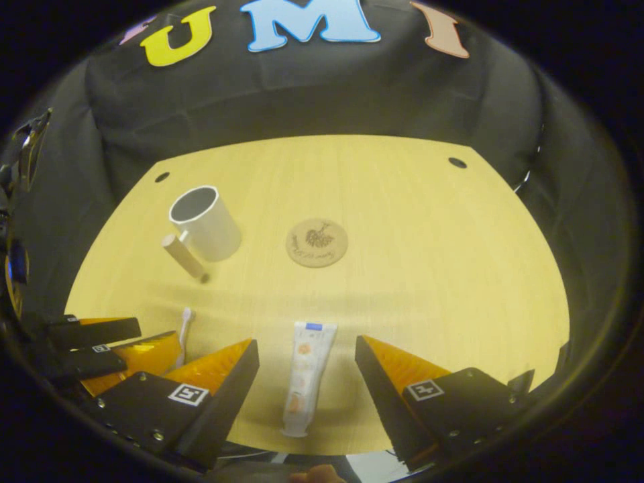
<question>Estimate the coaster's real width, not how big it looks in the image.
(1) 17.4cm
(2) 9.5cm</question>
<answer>2</answer>
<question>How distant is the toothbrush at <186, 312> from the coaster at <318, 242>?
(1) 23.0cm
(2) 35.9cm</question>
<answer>1</answer>
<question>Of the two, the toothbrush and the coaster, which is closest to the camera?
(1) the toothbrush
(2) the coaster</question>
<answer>1</answer>
